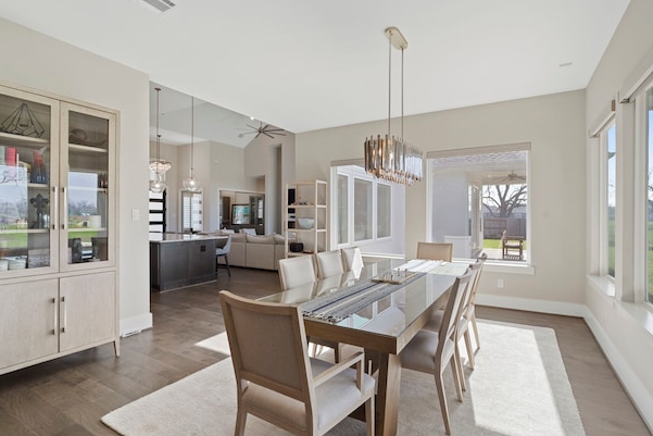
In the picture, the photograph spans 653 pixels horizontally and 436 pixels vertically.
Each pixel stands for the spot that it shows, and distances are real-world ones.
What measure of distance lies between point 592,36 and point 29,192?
476 centimetres

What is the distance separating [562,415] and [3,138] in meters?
4.24

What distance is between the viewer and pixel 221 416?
2046 millimetres

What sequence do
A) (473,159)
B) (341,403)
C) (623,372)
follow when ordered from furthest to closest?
(473,159) > (623,372) > (341,403)

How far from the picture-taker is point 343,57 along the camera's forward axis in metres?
3.19

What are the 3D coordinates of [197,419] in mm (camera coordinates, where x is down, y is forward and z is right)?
(1234, 2019, -792)

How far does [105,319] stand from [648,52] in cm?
442

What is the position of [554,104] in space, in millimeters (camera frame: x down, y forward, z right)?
(-1417, 4069, 2865)

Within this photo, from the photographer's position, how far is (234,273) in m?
7.01

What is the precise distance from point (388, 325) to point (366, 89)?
3204mm

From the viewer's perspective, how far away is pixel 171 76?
12.1 ft

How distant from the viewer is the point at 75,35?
113 inches

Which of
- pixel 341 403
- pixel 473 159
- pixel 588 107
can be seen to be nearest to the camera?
pixel 341 403

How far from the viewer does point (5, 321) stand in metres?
2.34

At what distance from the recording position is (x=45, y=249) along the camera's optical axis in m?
2.59

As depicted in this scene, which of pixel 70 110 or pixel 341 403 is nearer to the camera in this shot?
pixel 341 403

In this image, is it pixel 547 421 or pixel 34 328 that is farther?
pixel 34 328

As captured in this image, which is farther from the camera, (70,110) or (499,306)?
(499,306)

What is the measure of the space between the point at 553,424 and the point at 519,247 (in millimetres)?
2931

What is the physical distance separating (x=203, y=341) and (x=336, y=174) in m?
3.54

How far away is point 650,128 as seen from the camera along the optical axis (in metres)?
2.24

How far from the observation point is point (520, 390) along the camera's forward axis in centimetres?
230

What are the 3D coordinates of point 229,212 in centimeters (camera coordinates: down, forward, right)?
(-18, 1138, -332)
